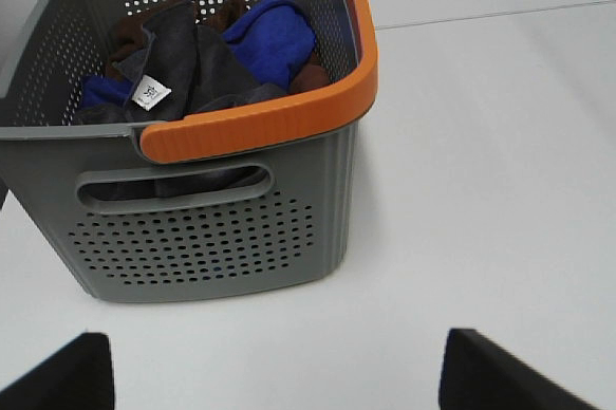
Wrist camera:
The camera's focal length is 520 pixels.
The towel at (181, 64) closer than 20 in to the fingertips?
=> yes
